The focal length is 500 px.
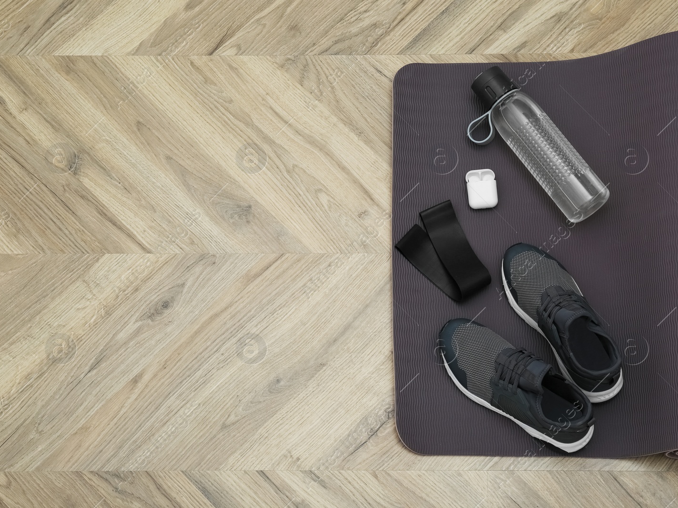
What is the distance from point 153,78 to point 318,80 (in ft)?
1.26

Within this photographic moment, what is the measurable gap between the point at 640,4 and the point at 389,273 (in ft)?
2.77

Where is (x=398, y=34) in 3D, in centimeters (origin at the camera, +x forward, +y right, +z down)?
(116, 14, -51)

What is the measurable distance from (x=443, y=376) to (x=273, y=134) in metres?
0.65

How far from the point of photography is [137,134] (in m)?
1.15

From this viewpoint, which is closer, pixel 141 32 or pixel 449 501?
pixel 449 501

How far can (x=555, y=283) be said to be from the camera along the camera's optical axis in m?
1.01

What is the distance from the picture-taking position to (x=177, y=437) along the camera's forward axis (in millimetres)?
1050

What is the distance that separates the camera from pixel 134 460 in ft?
3.44

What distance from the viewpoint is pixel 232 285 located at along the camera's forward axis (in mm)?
1099

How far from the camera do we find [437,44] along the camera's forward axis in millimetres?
1157

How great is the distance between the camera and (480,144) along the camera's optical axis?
1100 mm

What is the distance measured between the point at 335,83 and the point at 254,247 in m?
0.42

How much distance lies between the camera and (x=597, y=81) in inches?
43.2

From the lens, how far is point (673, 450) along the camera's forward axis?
0.93 m

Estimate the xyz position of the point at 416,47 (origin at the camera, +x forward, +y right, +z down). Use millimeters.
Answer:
(1158, 178, -475)

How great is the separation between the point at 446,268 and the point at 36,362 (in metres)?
0.90

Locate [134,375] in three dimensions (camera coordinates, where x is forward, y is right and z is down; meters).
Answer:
(1.08, -0.43, 0.26)

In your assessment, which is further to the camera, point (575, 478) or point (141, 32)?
point (141, 32)

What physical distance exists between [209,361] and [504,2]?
3.44 feet
